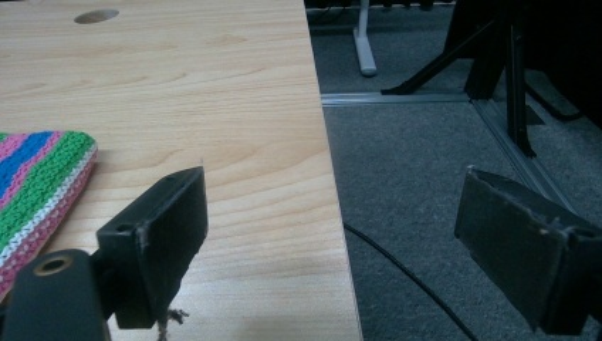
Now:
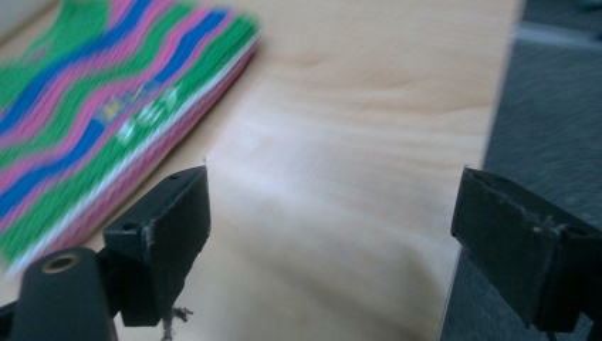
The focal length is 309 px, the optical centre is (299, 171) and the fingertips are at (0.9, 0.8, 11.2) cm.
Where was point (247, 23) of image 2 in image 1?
[80, 137]
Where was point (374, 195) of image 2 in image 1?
[260, 257]
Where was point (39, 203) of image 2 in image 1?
out of view
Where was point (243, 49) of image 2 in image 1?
[81, 162]
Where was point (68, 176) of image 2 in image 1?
out of view
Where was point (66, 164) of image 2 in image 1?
out of view
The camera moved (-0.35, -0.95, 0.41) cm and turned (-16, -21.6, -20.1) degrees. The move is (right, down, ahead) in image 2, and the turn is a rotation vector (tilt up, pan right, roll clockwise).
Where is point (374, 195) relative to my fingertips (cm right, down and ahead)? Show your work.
Same point in image 1: (260, 257)
Lens distortion: small
With the camera's turn undone = (260, 257) rotated by (16, 21.6, 20.1) degrees = (364, 172)
Shift in y = 172 − 195 = -23 px
Pixels from centre = 172 − 171 = 1 px
Depth = (focal length × move down − pixels from centre × move ahead) ÷ shift = (309 × (-0.95) − 1 × 0.41) ÷ (-23) = (-293.55 − 0.41) ÷ (-23) = -293.96 ÷ (-23) = 12.8 cm
Right of the camera = (x − centre x) × depth ÷ focal length = (374 − 299) × 12.8 ÷ 309 = 3.1 cm
Down from the camera = (y − centre y) × depth ÷ focal length = (195 − 171) × 12.8 ÷ 309 = 1.0 cm
Offset = (right, down, depth) − fingertips = (3.1, 1.0, 12.8) − (0.9, 0.8, 11.2) = (2.2, 0.2, 1.6) cm
Between the fingers? maybe
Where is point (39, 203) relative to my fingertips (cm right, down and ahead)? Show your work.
Same point in image 1: out of view, so can't triangulate
Depth by eye ≈ 12.9 cm
Right of the camera ≈ -11.0 cm
Down from the camera ≈ 1.4 cm
Offset = (right, down, depth) − fingertips = (-11.0, 1.4, 12.9) − (0.9, 0.8, 11.2) = (-11.9, 0.6, 1.7) cm
Between the fingers? no
